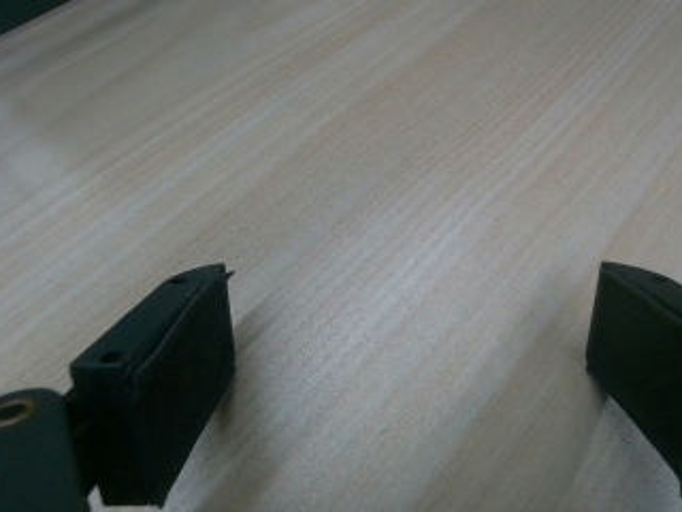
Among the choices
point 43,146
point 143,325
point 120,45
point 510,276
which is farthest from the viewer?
point 120,45

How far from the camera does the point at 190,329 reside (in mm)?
72

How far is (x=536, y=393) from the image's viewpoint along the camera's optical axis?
96 millimetres

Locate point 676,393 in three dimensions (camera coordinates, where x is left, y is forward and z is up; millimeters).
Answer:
(-51, 66, -21)

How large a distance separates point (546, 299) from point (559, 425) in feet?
0.094

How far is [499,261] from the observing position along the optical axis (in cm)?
11.3

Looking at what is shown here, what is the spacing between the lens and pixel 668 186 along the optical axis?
12.1 centimetres

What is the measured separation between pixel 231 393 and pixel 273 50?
0.113 meters

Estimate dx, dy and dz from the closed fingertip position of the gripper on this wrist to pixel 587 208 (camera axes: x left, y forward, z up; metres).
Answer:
(-0.047, 0.007, 0.019)

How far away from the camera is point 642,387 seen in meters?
0.073

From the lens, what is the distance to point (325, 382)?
100 millimetres

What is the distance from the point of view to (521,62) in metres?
0.149

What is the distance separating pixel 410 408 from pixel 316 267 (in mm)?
40

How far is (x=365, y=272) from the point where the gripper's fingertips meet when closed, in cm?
1.3

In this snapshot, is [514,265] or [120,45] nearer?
[514,265]

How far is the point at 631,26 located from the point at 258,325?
0.536 feet

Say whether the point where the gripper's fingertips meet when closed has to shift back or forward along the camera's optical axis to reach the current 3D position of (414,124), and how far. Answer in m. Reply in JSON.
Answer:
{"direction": "forward", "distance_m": 0.025}

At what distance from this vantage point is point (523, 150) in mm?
130

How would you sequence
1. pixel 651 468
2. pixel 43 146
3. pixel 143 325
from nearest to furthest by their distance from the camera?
pixel 143 325, pixel 651 468, pixel 43 146

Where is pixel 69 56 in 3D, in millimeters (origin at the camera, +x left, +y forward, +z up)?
(90, 158, 66)

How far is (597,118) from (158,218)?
5.13 inches

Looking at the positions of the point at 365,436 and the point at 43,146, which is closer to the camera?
the point at 365,436

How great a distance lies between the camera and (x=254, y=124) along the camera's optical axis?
14.0 cm

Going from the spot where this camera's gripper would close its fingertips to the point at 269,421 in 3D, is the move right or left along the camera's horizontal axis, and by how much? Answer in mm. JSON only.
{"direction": "left", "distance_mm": 33}

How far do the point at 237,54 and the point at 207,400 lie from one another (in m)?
0.119

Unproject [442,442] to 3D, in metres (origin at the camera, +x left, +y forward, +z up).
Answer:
(-0.021, 0.093, -0.038)

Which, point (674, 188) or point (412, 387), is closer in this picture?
point (412, 387)
